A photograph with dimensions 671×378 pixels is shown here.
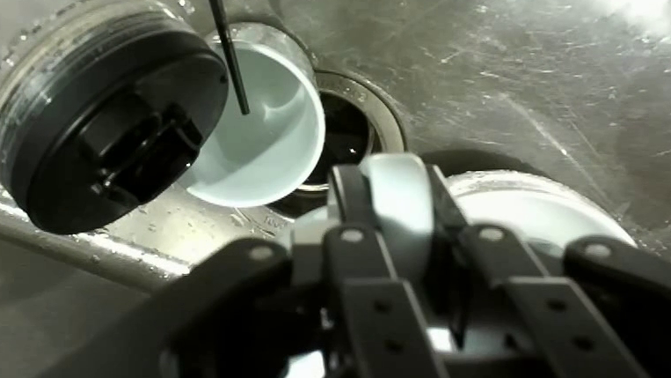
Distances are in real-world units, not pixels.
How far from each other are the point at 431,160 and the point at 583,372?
314 mm

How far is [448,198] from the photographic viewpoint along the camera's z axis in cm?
15.1

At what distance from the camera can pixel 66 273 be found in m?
0.40

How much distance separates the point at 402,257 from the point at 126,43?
0.13 meters

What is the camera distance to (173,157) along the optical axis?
257 mm

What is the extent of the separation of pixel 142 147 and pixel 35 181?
38mm

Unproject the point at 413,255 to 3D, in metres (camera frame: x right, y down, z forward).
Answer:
(0.017, 0.014, 0.145)

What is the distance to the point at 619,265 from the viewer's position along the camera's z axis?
0.12 metres

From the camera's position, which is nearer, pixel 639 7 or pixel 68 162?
pixel 68 162

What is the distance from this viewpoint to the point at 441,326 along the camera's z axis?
0.14m

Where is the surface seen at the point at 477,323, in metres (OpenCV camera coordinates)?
(0.025, 0.024, 0.121)

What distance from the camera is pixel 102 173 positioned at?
0.22 metres

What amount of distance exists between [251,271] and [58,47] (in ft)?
0.46

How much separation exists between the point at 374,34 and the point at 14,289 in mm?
261

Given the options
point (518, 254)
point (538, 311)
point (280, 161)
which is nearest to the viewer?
point (538, 311)

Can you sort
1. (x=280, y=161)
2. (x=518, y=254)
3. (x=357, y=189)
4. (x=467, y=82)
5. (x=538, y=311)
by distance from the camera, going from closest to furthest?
1. (x=538, y=311)
2. (x=518, y=254)
3. (x=357, y=189)
4. (x=280, y=161)
5. (x=467, y=82)

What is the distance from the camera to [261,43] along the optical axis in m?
0.30

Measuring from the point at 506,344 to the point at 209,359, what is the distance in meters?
0.05

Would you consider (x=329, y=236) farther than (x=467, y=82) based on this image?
No

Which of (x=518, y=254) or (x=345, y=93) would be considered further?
(x=345, y=93)

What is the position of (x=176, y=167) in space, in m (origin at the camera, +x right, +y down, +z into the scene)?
(-0.067, -0.009, 0.264)

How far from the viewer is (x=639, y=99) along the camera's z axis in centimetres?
37.5

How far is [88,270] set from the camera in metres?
0.41
